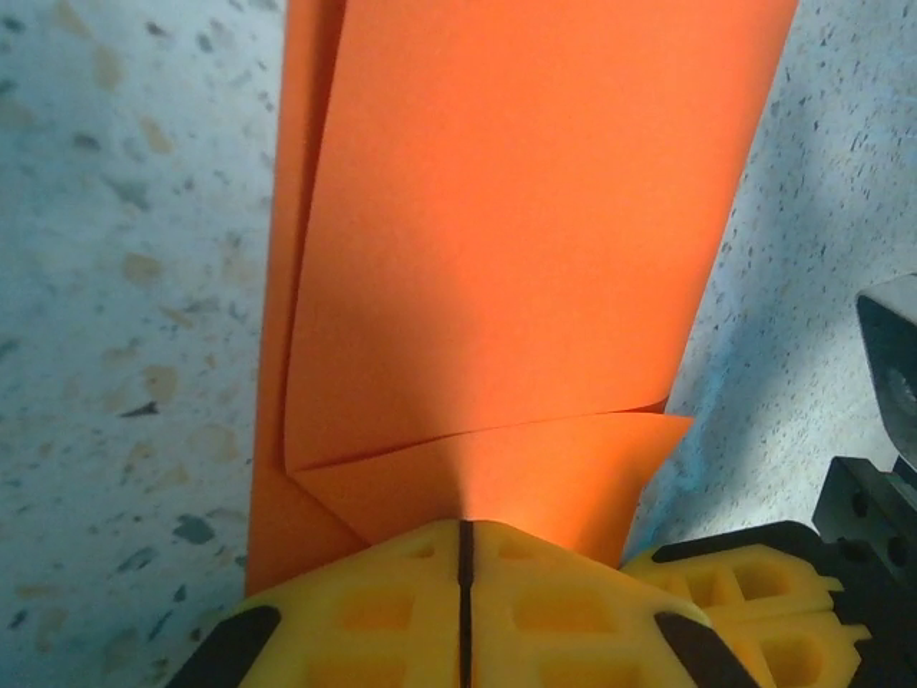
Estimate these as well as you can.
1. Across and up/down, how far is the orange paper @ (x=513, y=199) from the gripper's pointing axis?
right by 0.006 meters, up by 0.055 meters
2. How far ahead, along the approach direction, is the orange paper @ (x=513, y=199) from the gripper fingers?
about 0.011 meters
